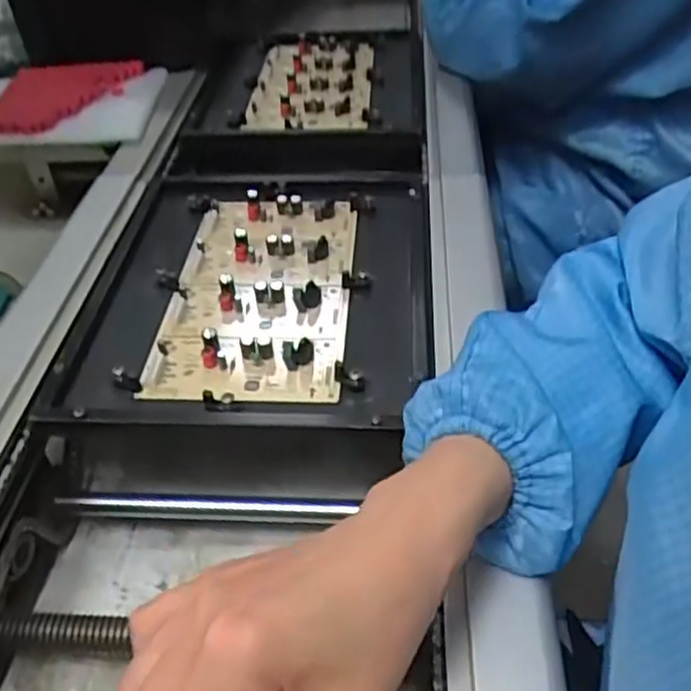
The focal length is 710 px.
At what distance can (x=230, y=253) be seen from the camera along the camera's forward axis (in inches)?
20.46

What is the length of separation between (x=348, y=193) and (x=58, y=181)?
0.363 meters

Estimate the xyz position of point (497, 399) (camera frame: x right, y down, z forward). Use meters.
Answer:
(0.064, 0.022, 0.296)

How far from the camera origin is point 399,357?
453 millimetres

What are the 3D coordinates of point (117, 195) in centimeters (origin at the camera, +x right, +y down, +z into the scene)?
(-19.2, -12.6, 59.3)

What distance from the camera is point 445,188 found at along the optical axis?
614 millimetres

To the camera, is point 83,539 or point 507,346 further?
point 83,539

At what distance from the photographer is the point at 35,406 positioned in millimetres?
409

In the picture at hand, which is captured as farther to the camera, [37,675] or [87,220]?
[87,220]

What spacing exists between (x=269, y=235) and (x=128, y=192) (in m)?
0.147

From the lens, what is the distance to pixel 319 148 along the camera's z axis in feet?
2.202

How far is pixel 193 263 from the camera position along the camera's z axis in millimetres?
513

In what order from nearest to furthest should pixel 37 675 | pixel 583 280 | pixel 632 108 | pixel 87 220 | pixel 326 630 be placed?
pixel 326 630, pixel 583 280, pixel 37 675, pixel 87 220, pixel 632 108

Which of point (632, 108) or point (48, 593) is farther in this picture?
point (632, 108)

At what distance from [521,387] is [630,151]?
0.640 meters

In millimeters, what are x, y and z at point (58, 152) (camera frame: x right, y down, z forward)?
(-268, -181, 661)

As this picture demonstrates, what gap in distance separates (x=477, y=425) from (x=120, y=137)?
50.0cm

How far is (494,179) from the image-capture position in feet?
2.853

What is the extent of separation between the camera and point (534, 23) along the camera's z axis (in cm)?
72.5

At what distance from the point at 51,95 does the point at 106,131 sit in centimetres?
7.7

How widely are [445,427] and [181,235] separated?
304 millimetres

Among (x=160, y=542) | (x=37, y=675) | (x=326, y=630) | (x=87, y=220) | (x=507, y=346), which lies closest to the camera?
(x=326, y=630)

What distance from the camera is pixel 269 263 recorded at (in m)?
0.521
